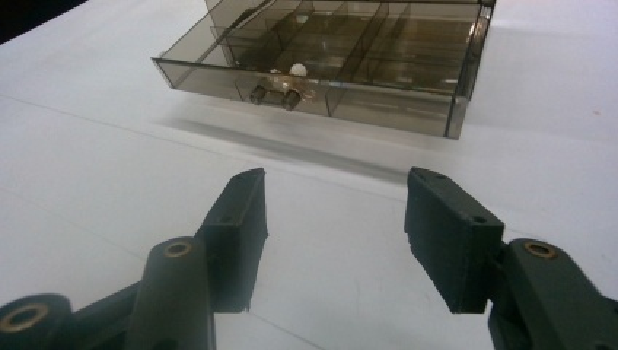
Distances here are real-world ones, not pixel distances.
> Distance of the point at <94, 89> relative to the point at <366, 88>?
32.9cm
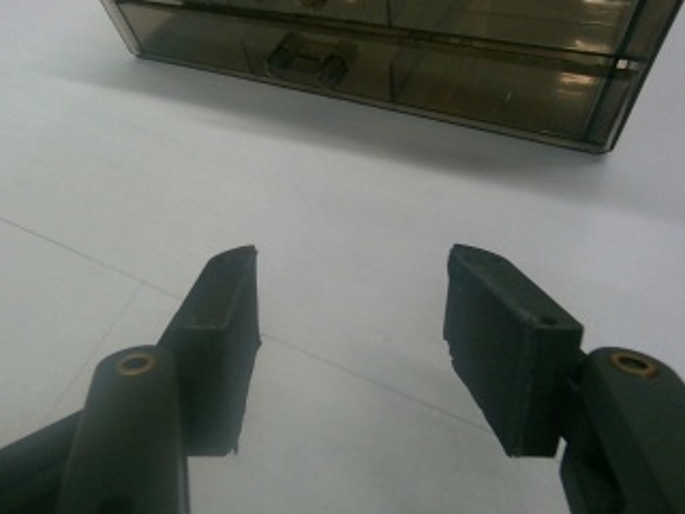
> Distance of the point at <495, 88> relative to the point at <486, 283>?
10.6cm
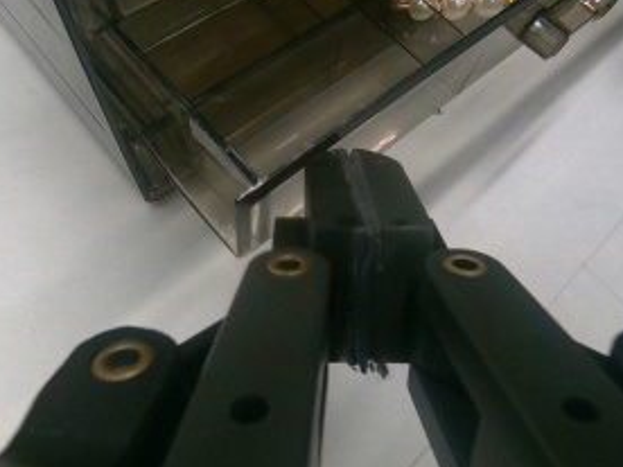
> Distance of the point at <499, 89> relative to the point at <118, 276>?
15.8cm
